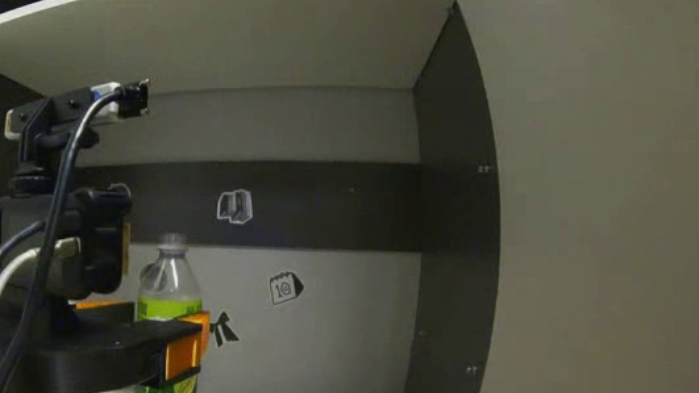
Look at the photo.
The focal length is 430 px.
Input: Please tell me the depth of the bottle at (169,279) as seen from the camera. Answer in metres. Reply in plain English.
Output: The bottle at (169,279) has a depth from the camera of 0.320 metres.
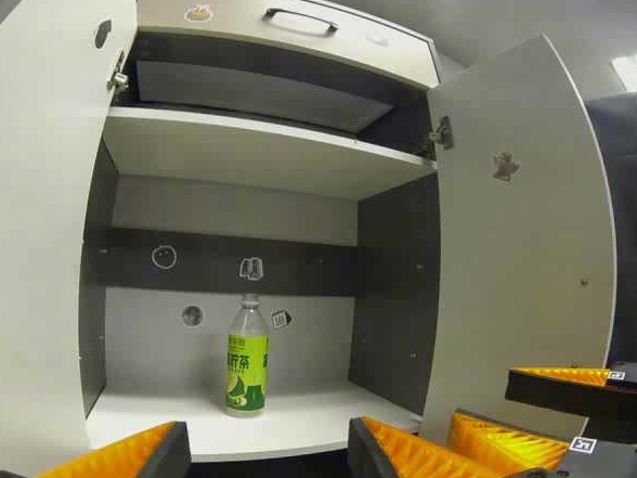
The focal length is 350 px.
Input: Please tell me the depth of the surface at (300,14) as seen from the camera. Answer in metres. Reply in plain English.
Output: The surface at (300,14) has a depth from the camera of 0.431 metres.
